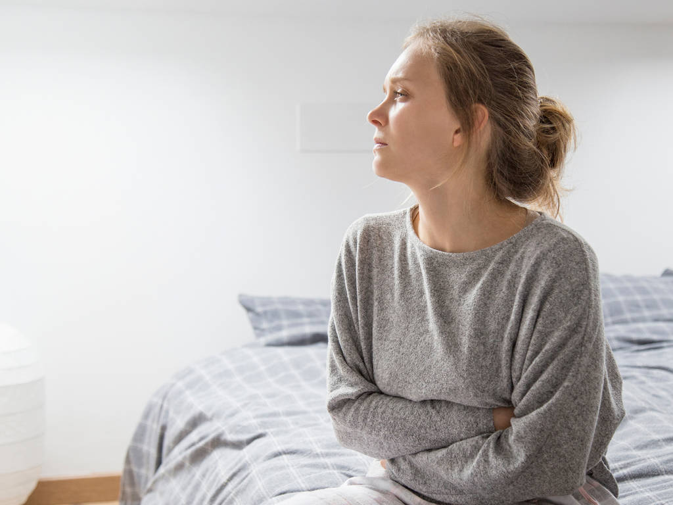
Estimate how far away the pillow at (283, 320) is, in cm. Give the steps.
Opposite edges: (238, 301), (330, 306)
True size ≈ 34.7 cm
Size in the image = √((330 - 238)² + (306 - 301)²) = 92 px
Focal length ≈ 710 px
Distance from the camera = focal length · true size / size in the image = 710 · 34.7 / 92 = 267.8 cm
